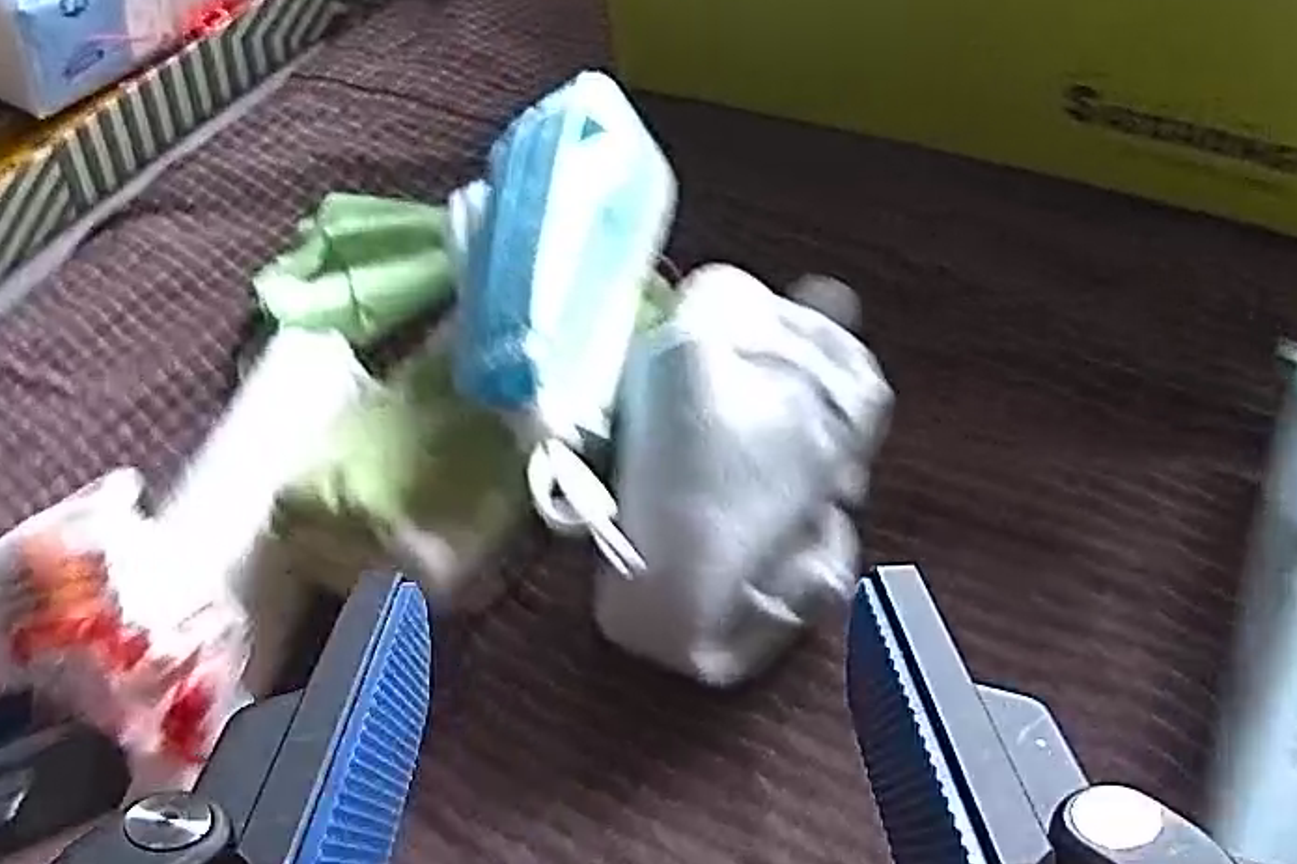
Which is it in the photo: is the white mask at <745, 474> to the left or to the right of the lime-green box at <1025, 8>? Left.
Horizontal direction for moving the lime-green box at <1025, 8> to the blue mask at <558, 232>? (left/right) Left.
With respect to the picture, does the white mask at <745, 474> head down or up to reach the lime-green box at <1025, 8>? Up.
